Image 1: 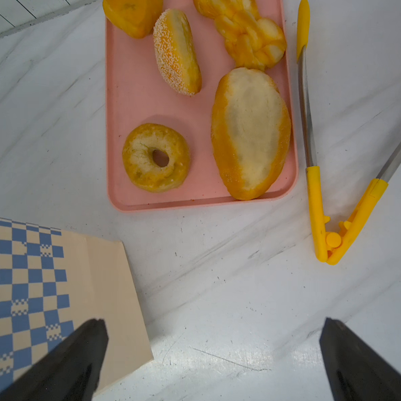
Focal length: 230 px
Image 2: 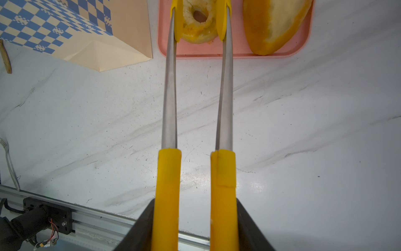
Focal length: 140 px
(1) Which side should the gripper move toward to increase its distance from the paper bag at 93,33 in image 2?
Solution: right
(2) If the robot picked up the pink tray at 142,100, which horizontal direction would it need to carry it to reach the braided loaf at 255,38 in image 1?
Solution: right
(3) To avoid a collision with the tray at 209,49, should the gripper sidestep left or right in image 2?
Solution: left
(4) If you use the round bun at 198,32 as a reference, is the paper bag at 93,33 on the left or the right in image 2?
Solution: left
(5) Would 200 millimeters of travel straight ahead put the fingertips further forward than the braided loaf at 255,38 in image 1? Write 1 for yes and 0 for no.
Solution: 0
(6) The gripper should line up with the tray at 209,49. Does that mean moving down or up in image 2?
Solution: up
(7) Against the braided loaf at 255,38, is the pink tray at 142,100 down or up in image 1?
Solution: down
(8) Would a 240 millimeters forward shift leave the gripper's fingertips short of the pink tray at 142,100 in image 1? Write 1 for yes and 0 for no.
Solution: 1
